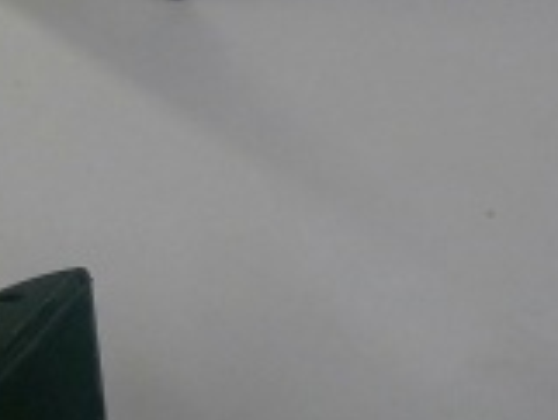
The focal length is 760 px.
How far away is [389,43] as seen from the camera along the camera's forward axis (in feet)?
0.720

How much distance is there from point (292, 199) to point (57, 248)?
0.052 metres

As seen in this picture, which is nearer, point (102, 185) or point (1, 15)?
point (102, 185)

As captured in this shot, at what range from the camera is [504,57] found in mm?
221

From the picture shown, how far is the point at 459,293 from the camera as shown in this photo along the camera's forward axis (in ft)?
0.521

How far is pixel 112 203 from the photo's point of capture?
0.168 m

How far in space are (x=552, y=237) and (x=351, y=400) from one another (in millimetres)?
68

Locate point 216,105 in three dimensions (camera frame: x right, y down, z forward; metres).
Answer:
(-0.015, -0.026, 0.193)

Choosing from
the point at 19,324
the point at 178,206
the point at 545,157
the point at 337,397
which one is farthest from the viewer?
the point at 545,157

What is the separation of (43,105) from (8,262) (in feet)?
0.158

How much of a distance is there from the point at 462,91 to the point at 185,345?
110 millimetres

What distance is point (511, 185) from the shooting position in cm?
18.3

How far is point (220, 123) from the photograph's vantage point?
0.189 metres

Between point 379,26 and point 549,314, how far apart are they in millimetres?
107

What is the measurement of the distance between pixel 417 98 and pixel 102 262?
0.096 meters

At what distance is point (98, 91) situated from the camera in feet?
0.632

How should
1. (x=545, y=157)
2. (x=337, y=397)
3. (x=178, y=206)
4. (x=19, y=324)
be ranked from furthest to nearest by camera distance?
(x=545, y=157), (x=178, y=206), (x=337, y=397), (x=19, y=324)

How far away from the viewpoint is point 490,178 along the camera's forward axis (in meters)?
0.184

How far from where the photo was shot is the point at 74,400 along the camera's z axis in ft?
0.280

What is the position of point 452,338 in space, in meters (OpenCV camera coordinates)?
(0.036, 0.026, 0.150)

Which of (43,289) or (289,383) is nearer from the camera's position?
(43,289)

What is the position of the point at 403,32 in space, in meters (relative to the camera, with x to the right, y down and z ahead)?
(0.038, -0.052, 0.224)

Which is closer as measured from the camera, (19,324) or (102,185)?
(19,324)
